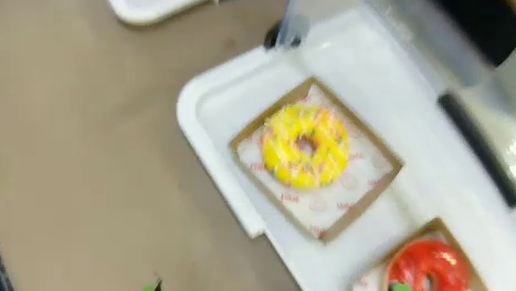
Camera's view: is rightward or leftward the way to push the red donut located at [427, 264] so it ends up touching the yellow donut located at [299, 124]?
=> leftward
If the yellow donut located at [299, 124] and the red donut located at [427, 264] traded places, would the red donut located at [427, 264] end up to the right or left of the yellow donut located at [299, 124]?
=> left
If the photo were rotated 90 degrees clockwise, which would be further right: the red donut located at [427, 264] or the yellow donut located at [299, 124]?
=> the yellow donut
